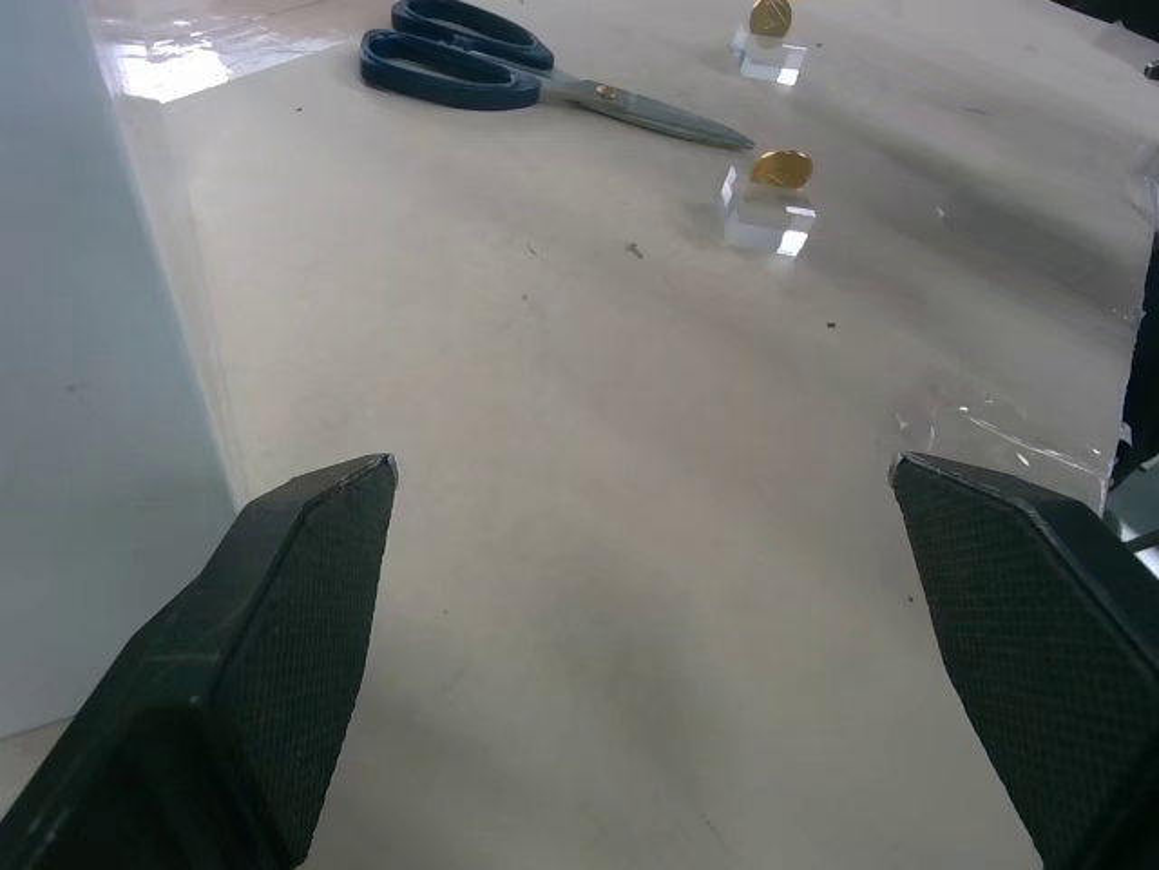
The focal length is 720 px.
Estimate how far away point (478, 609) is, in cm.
13.7
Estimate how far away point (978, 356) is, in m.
0.233
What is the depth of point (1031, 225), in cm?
31.0
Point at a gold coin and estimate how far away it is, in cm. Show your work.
Location: (786, 171)
Edge pixels: (752, 170), (812, 170)
Size in the image = 812 - 752 = 60 px
Physical size ~ 2.1 cm
Distance = focal length * physical size / size in the image = 720 * 2.1 / 60 = 25.2 cm
